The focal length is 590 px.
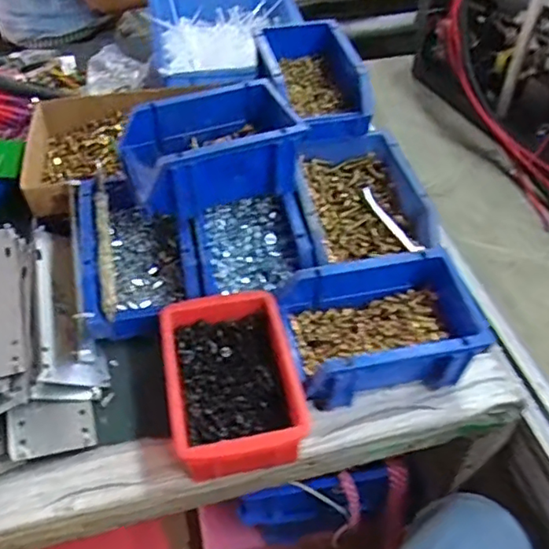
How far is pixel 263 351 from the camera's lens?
0.50 meters

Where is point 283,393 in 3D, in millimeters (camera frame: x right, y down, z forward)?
(7, 95, 467)

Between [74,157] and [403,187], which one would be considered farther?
[74,157]

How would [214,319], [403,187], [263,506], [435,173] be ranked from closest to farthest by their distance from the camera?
[214,319] → [403,187] → [263,506] → [435,173]

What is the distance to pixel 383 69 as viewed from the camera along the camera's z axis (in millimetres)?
908

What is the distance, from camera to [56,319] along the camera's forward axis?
51.7 centimetres

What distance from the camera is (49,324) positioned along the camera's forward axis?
1.663ft

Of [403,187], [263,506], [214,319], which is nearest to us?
[214,319]

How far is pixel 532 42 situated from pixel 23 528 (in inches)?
31.47

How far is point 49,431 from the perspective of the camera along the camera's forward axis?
1.520 feet

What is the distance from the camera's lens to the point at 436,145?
0.78m

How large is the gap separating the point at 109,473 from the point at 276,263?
23.1 cm

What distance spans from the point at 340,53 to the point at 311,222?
0.22 meters

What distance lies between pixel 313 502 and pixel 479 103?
53.3 centimetres

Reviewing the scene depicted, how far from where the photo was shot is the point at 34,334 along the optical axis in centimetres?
49.1

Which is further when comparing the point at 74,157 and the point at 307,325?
the point at 74,157

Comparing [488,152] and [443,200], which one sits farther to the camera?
[488,152]

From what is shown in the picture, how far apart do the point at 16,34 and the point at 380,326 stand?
102.5 centimetres

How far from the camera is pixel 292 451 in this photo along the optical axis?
0.44m

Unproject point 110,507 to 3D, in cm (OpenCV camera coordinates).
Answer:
(-12.2, 17.4, 43.7)

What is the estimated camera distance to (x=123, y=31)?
1237mm

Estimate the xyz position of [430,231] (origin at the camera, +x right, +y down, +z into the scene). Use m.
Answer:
(0.148, -0.041, 0.557)

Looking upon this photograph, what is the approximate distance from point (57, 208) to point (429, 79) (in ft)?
2.08
